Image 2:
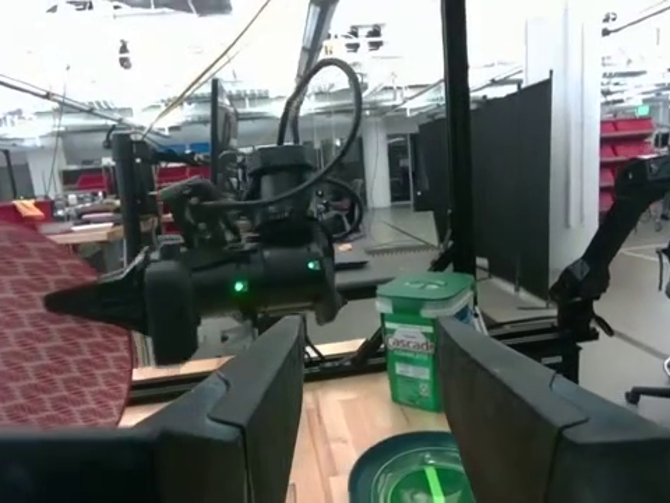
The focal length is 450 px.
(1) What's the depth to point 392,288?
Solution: 0.74 m.
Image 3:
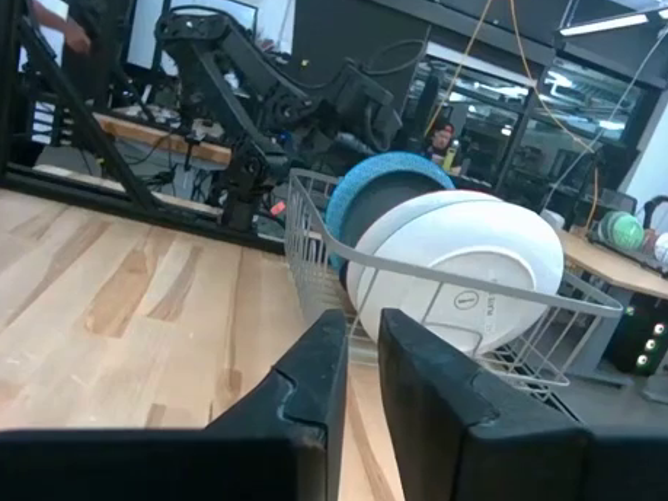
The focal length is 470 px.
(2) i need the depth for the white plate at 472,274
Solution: Maybe 0.44 m.
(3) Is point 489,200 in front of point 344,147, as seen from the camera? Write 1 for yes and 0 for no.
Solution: 1
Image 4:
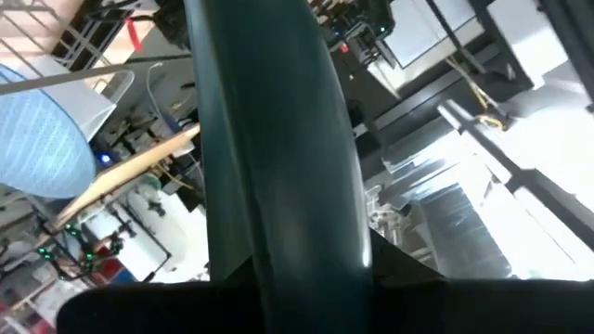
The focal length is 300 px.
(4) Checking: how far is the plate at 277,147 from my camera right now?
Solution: Around 0.06 m.
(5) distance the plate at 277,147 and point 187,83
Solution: About 4.29 m apart.
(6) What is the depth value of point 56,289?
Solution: The camera is 4.15 m from point 56,289.
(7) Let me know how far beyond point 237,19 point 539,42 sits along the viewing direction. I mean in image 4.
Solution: 1.68 m.
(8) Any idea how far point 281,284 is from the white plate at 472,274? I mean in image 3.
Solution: About 0.29 m apart.
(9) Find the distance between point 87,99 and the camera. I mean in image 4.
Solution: Its depth is about 0.40 m.
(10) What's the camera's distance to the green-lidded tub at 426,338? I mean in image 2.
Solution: 0.70 m from the camera.
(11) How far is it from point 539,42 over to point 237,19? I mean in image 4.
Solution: Around 2.31 m.
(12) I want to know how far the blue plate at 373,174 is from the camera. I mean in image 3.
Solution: It's 0.65 m away.
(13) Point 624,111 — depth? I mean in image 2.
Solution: Roughly 4.89 m.
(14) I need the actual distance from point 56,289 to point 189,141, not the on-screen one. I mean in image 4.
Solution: I'd say 2.85 m.
